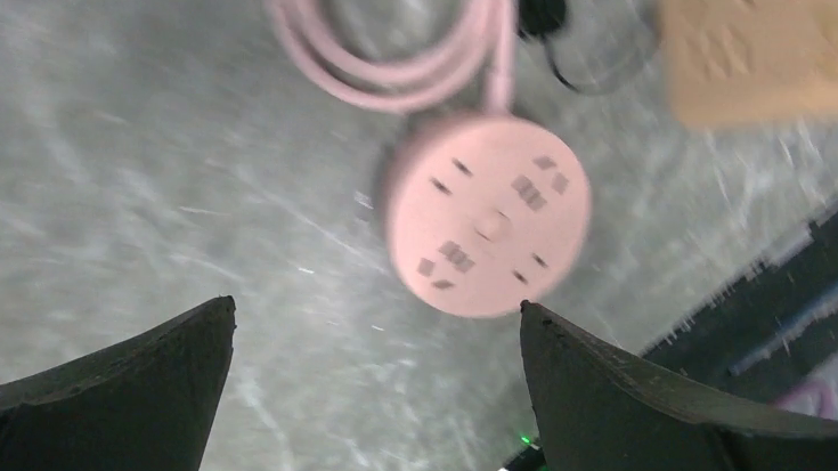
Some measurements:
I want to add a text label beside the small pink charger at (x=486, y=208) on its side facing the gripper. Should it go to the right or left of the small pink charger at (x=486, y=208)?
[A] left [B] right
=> A
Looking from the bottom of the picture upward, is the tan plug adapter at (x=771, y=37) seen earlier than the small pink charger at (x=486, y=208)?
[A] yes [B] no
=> B
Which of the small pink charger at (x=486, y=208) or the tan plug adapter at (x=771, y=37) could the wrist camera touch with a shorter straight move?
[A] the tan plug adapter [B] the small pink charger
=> A
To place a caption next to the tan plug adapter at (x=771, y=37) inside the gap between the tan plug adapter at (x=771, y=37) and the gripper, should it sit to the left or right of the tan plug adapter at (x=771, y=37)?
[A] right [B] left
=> B
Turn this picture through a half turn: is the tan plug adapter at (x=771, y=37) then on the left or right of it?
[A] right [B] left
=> B
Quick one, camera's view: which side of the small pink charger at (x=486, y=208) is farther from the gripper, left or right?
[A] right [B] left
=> A
